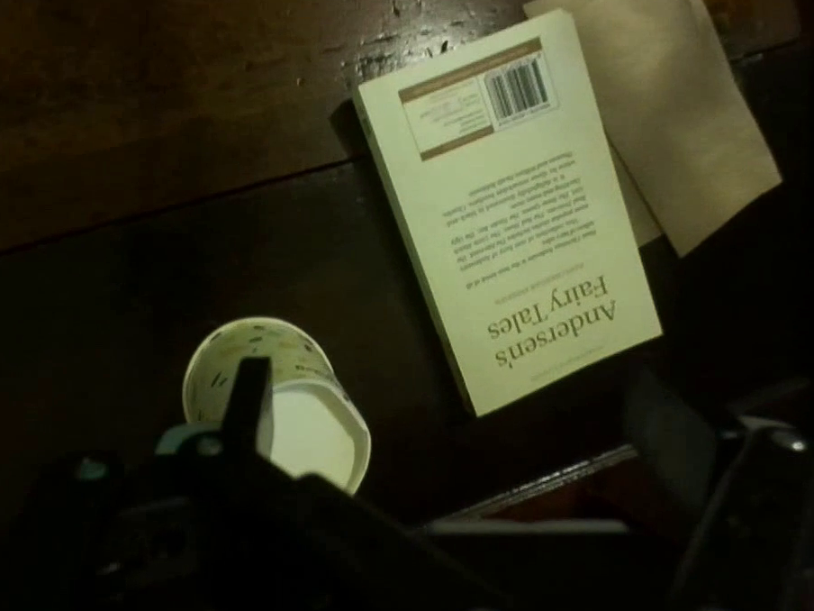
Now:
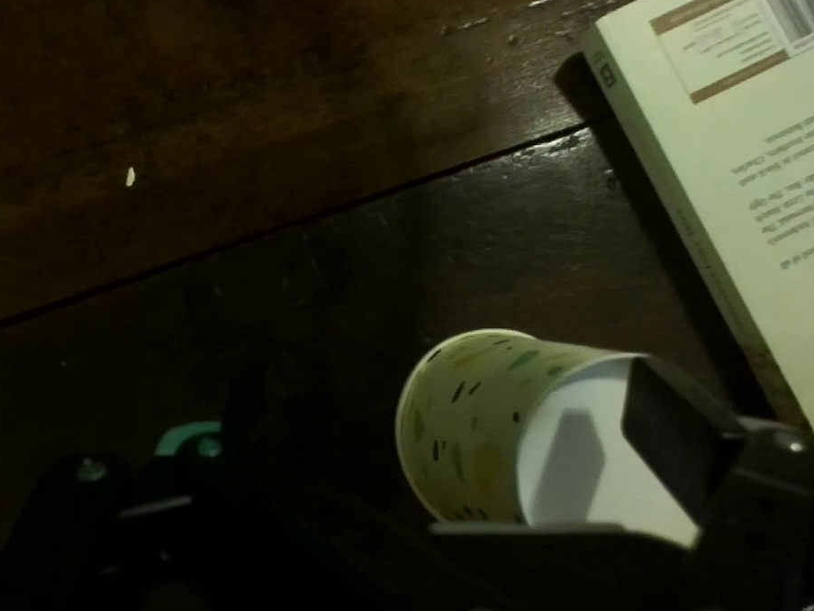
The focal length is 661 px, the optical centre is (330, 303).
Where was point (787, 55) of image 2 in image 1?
[493, 130]
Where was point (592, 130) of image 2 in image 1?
[354, 165]
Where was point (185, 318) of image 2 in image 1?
[12, 296]
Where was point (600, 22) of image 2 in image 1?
[361, 87]
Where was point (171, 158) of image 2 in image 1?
[2, 157]
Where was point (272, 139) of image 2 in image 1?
[93, 148]
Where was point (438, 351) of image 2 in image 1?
[218, 333]
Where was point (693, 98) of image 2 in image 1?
[422, 156]
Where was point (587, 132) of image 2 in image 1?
[350, 167]
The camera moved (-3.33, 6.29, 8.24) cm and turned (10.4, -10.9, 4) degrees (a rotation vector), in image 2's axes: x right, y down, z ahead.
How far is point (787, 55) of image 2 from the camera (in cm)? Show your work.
In image 1: (493, 130)
Lens distortion: small
Corrected for the turn = (493, 130) rotated by (-10.4, 10.9, -4) degrees = (618, 231)
Disparity in y = 231 - 55 = 176 px
Pixels from centre = 231 - 303 = -72 px
Depth = (focal length * move down - pixels from centre * move ahead) / disparity = (661 * 6.29 - (-72) * 8.24) / 176 = (4157.69 - (-593.28)) / 176 = 4750.97 / 176 = 27.0 cm
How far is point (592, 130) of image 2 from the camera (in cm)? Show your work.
In image 1: (354, 165)
Lens distortion: small
Corrected for the turn = (354, 165) rotated by (-10.4, 10.9, -4) degrees = (475, 280)
Disparity in y = 280 - 130 = 150 px
Pixels from centre = 280 - 303 = -23 px
Depth = (focal length * move down - pixels from centre * move ahead) / disparity = (661 * 6.29 - (-23) * 8.24) / 150 = (4157.69 - (-189.52)) / 150 = 4347.21 / 150 = 29.0 cm
